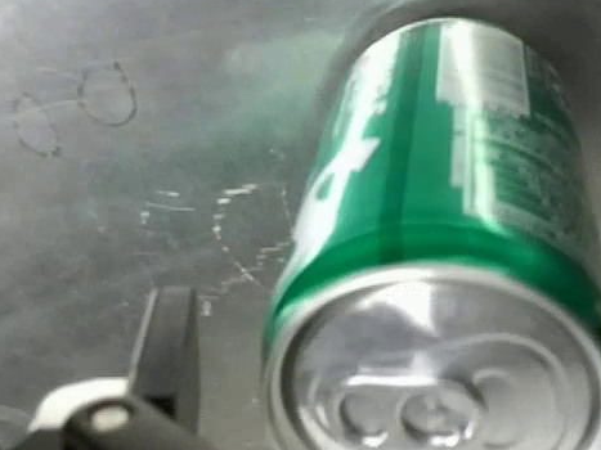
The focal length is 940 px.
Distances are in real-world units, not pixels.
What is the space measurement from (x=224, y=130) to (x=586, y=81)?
9.0 centimetres

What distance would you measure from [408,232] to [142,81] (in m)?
0.120

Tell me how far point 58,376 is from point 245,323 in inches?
2.56

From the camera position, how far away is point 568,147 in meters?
0.180

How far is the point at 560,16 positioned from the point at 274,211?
8.8 centimetres

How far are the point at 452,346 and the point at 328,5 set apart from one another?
0.361 feet

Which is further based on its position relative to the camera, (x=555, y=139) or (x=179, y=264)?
(x=179, y=264)

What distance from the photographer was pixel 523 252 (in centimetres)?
13.6

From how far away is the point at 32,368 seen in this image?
0.958 ft

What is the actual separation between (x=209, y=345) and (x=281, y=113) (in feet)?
0.261

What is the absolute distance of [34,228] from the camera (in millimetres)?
266

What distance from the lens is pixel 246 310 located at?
0.889 feet

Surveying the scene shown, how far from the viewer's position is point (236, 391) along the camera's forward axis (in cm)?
28.8

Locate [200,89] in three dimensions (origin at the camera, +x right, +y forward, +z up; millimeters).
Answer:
(-26, 238, 35)

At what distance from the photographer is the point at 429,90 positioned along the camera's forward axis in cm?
17.7

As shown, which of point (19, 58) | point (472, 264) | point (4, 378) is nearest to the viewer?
point (472, 264)

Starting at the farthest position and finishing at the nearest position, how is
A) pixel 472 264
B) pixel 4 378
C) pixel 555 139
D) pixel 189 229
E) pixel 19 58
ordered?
1. pixel 4 378
2. pixel 189 229
3. pixel 19 58
4. pixel 555 139
5. pixel 472 264

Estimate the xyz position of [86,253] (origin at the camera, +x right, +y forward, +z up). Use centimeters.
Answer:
(-6.1, 26.8, -0.8)

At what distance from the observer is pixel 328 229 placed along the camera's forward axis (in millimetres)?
150

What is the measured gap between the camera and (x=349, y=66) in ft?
0.752

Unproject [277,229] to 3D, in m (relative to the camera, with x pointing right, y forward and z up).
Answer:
(-0.006, 0.256, -0.001)
